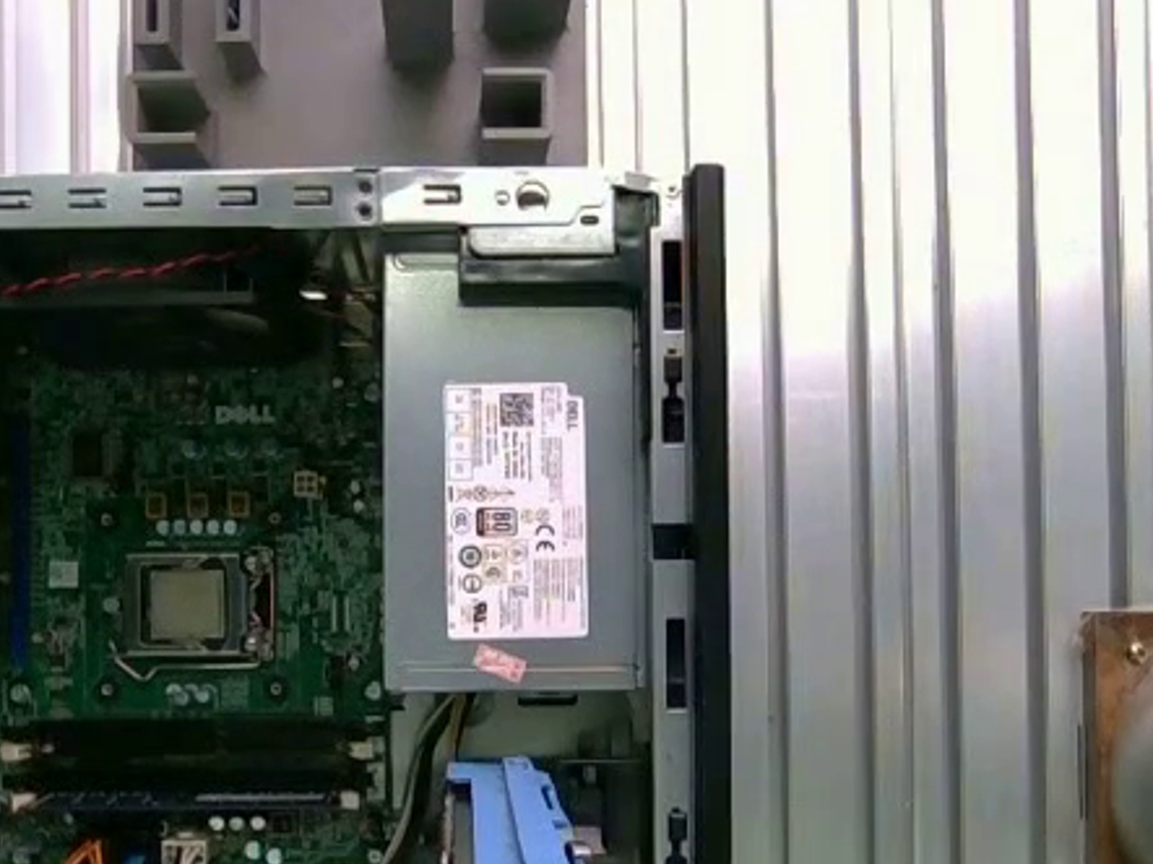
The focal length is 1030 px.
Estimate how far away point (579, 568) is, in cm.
31.2
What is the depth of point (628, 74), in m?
0.472
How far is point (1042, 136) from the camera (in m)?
0.471
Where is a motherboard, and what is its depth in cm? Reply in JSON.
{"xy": [110, 558], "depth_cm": 45.3}
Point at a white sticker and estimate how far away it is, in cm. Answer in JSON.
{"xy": [516, 490], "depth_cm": 31.2}
